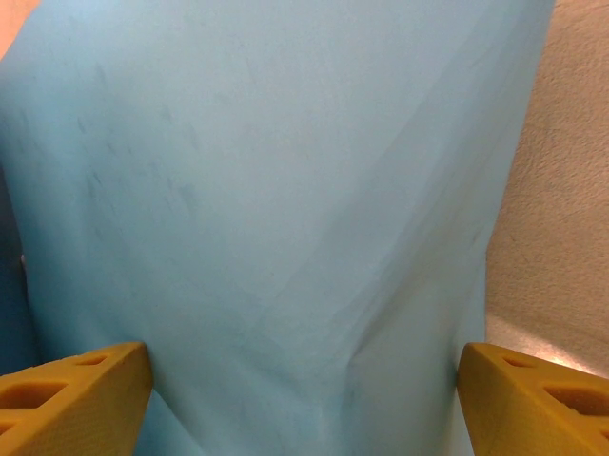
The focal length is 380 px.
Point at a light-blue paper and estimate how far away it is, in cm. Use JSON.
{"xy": [257, 185], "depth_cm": 8.7}
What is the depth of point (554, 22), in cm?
8.2
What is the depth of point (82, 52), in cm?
10.0
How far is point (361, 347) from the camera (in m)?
0.085
